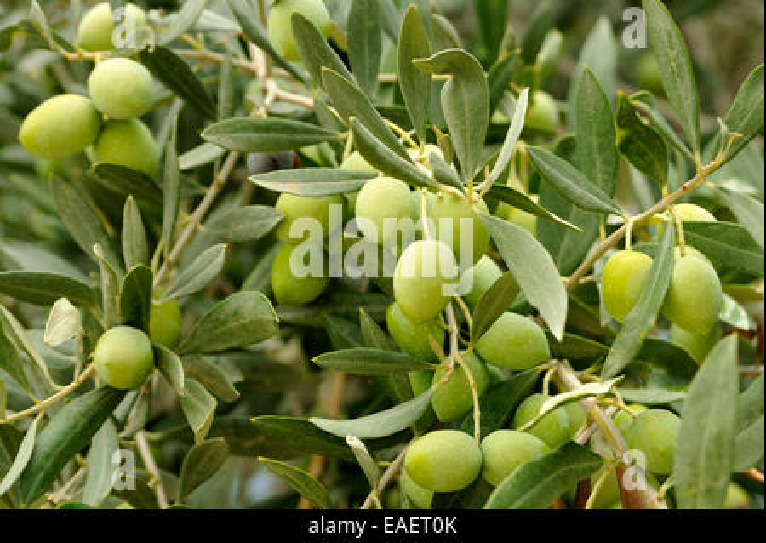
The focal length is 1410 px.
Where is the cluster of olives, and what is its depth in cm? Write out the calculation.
Pixel: (681, 291)
Edges: (617, 252), (719, 331)
Size in the image = √((719 − 617)² + (331 − 252)²) = 129 px
True size ≈ 3.2 cm
Depth = focal length × true size ÷ size in the image = 1410 × 3.2 ÷ 129 = 35.0 cm
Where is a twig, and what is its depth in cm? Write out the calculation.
Pixel: (152, 468)
Edges: (140, 431), (165, 508)
Size in the image = √((165 − 140)² + (508 − 431)²) = 81 px
True size ≈ 2.6 cm
Depth = focal length × true size ÷ size in the image = 1410 × 2.6 ÷ 81 = 45.3 cm
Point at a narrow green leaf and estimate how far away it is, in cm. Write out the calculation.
Pixel: (708, 431)
Edges: (695, 508), (725, 337)
Size in the image = √((725 − 695)² + (508 − 337)²) = 174 px
True size ≈ 3.8 cm
Depth = focal length × true size ÷ size in the image = 1410 × 3.8 ÷ 174 = 30.8 cm
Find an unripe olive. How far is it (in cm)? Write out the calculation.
Pixel: (60, 126)
Edges: (21, 142), (97, 113)
Size in the image = √((97 − 21)² + (142 − 113)²) = 81 px
True size ≈ 2.5 cm
Depth = focal length × true size ÷ size in the image = 1410 × 2.5 ÷ 81 = 43.5 cm
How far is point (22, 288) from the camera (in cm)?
39.2
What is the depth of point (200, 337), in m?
0.40
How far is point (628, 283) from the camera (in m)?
0.36
